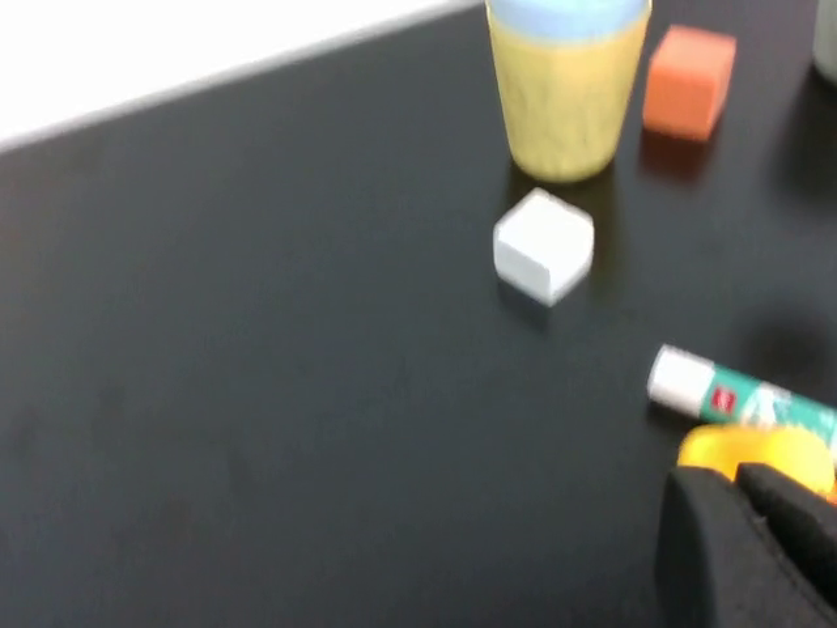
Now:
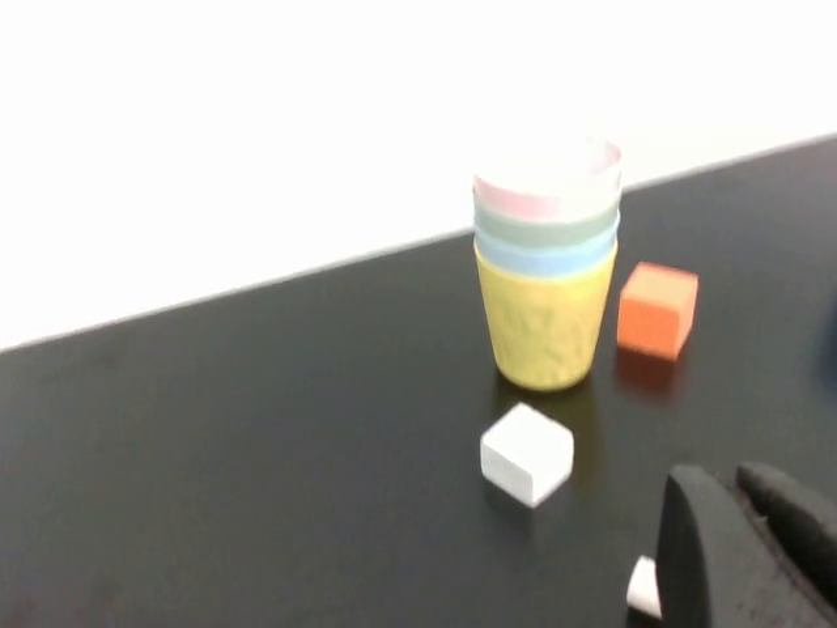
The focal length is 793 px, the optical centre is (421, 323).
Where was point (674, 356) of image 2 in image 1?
[705, 136]
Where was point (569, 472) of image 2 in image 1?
[589, 265]
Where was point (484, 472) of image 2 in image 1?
[498, 268]
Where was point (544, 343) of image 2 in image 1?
[563, 124]
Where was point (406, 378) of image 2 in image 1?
[410, 171]
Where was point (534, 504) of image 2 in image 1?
[551, 302]
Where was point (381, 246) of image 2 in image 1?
[377, 22]
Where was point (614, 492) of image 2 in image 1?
[636, 284]
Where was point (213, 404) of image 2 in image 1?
[205, 206]
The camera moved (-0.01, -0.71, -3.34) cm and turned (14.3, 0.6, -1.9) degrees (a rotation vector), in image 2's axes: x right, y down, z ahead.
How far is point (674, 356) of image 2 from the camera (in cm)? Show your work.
Match in image 1: (705, 136)
Lens distortion: small
Without the rotation = (705, 136) rotated by (-14.3, -0.6, 1.9) degrees = (691, 347)
Disparity in x = 691 - 674 = 17 px
Pixels from centre = 691 - 421 = 270 px
Depth = (focal length * move right - pixels from centre * move ahead) / disparity = (793 * (-0.01) - 270 * (-3.34)) / 17 = (-7.93 - (-901.8)) / 17 = 893.87 / 17 = 52.6 cm
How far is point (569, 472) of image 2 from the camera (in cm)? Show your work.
Match in image 1: (589, 265)
Lens distortion: small
Without the rotation = (589, 265) rotated by (-14.3, -0.6, 1.9) degrees = (581, 470)
Disparity in x = 581 - 569 = 12 px
Pixels from centre = 581 - 421 = 160 px
Depth = (focal length * move right - pixels from centre * move ahead) / disparity = (793 * (-0.01) - 160 * (-3.34)) / 12 = (-7.93 - (-534.4)) / 12 = 526.47 / 12 = 43.9 cm
